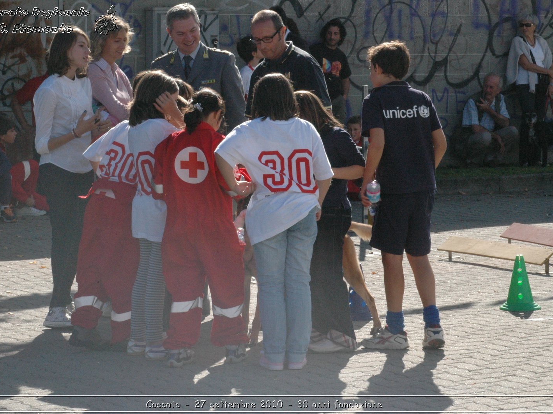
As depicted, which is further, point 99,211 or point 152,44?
point 152,44

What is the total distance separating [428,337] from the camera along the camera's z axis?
1034cm

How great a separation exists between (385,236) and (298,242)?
3.20 feet

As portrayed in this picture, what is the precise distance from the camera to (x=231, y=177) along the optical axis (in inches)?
373

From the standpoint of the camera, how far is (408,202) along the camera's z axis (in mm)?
10343

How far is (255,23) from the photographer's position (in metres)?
11.7

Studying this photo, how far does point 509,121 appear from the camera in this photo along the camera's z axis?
2783 cm

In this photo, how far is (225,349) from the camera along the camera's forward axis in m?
10.5

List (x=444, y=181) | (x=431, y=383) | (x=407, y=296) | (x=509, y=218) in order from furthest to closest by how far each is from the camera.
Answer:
(x=444, y=181)
(x=509, y=218)
(x=407, y=296)
(x=431, y=383)

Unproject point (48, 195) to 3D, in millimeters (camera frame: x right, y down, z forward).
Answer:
(-1657, -84, 11582)

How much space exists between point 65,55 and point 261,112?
2.37m

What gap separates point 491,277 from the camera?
14.7 m

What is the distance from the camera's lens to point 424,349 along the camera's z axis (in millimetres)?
10476

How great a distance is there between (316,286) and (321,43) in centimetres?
1491

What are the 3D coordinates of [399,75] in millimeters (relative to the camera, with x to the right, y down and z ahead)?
(808, -865, 10483)

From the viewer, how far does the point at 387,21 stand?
26436mm

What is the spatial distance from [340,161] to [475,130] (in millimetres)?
16537

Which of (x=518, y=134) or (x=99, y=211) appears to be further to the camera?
(x=518, y=134)

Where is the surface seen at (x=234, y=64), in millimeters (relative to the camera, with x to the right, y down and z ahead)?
(-319, -1094, 12193)

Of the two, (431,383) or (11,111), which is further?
(11,111)

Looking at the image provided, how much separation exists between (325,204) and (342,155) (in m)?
0.34

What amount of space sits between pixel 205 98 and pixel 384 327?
2.10 m

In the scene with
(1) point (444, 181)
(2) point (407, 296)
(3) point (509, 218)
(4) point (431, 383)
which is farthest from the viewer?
(1) point (444, 181)
